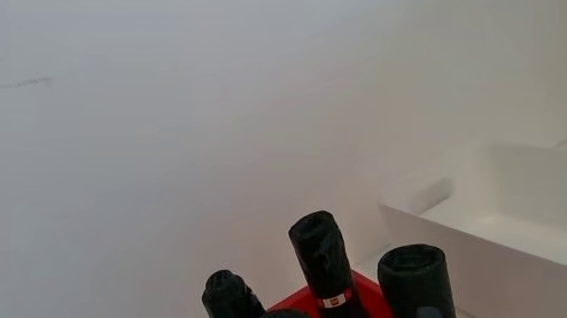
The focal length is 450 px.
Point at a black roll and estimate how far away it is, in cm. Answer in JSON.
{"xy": [316, 235], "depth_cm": 39.3}
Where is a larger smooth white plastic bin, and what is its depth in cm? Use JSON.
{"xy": [554, 235], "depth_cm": 55.0}
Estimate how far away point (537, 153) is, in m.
0.54
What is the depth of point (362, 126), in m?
0.60
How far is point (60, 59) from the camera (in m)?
0.42
